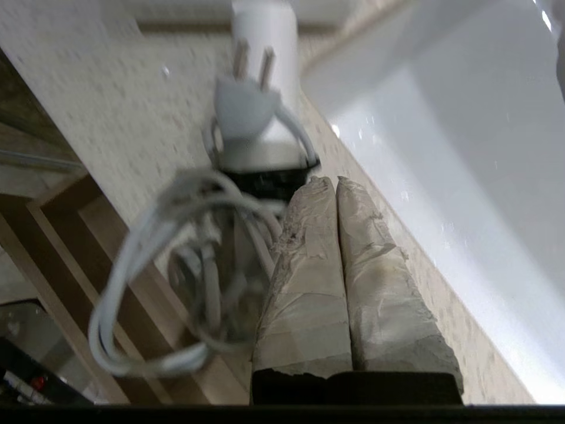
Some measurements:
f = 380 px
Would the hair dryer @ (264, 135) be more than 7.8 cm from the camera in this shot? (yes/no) Yes.
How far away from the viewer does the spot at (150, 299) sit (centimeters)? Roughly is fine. 78
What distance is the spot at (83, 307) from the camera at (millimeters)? 623
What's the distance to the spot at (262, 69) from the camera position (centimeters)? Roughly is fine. 18
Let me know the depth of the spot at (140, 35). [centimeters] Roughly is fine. 23
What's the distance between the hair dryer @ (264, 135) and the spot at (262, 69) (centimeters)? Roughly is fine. 3
